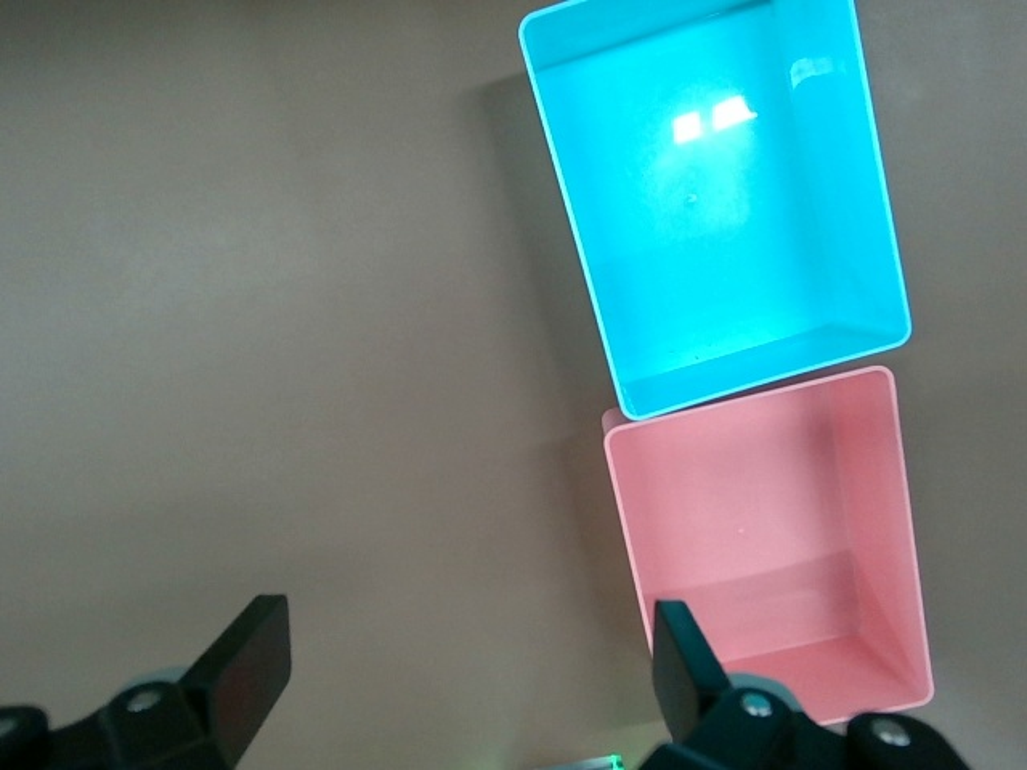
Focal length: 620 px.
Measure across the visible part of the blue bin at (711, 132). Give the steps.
True span ≈ 25.0 cm
Edge pixels: (570, 219), (875, 136)
Span in pixels = √((875 - 570)² + (219 - 136)²) = 316 px
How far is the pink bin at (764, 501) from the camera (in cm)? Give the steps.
True span ≈ 25.2 cm
Edge pixels: (636, 581), (911, 534)
Span in pixels = √((911 - 636)² + (581 - 534)²) = 279 px
Distance from the camera = focal length × true span / span in pixels = 620 × 25.2 / 279 = 56.0 cm
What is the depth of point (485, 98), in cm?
55.4
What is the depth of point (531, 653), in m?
0.653
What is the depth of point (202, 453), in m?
0.617
